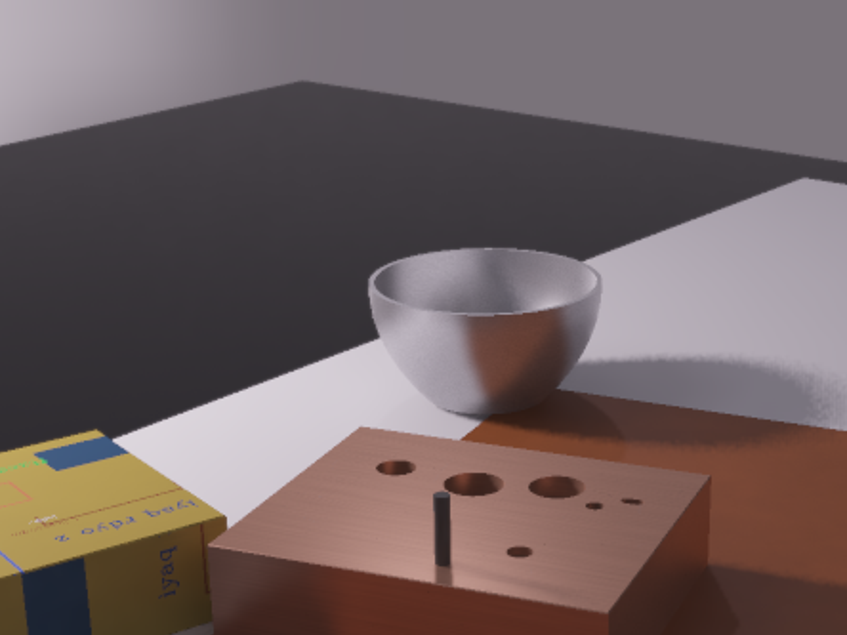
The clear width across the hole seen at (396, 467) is 18 millimetres.
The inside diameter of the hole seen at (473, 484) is 27 millimetres.
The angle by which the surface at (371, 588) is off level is 90 deg.
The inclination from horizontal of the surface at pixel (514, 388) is 57 deg.
